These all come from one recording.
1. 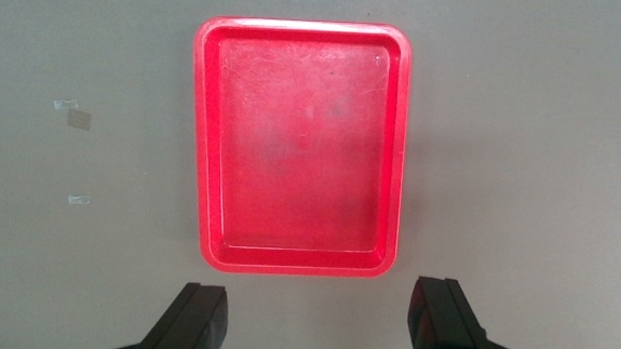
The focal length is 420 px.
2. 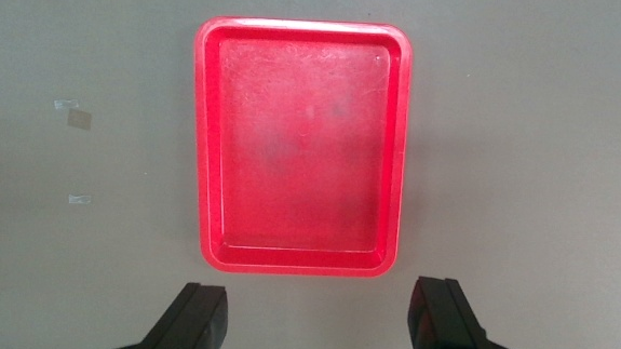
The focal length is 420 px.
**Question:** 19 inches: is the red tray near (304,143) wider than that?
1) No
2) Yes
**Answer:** 1) No

